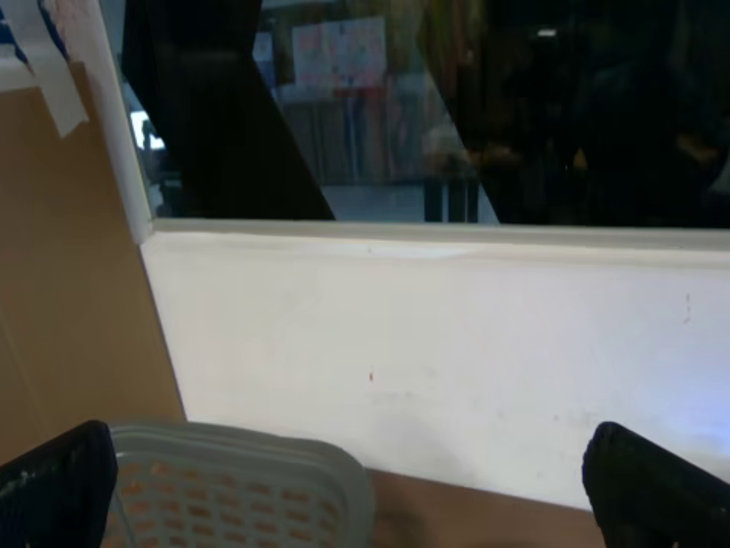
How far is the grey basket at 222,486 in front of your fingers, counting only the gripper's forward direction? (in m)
0.245 m
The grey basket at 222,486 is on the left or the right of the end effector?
left
